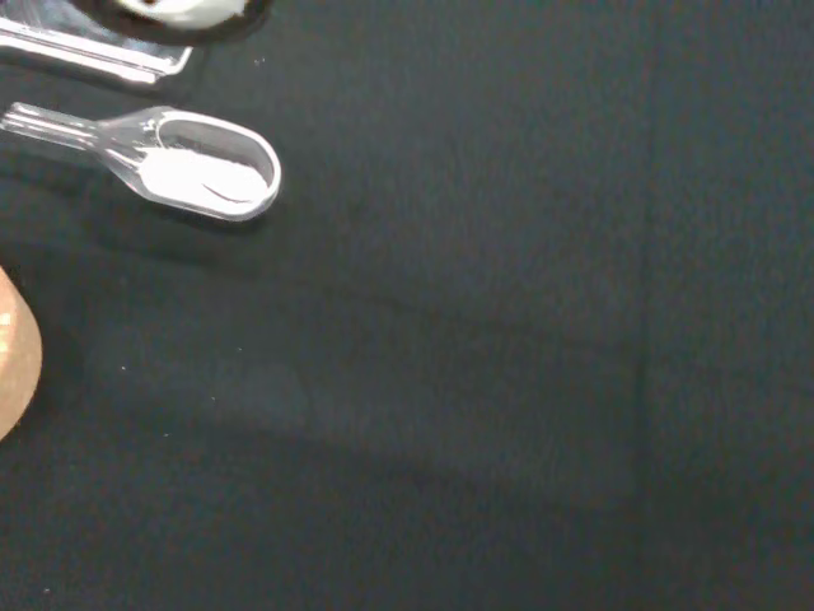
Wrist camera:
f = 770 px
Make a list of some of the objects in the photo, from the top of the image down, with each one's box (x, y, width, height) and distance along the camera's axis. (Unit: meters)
1. clear plastic tray: [0, 0, 192, 87]; 0.328 m
2. clear plastic scoop: [0, 103, 281, 118]; 0.305 m
3. tan round object: [0, 269, 42, 170]; 0.248 m

